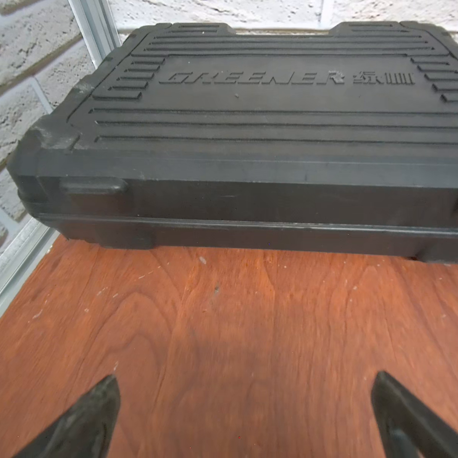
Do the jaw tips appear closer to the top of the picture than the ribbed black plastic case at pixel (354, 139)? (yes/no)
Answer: No.
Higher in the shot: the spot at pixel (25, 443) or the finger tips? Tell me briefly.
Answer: In the shot, the finger tips appear higher than the spot at pixel (25, 443).
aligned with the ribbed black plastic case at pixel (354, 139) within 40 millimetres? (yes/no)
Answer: No.
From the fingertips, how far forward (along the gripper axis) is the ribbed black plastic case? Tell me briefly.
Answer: That'd be 100 millimetres.
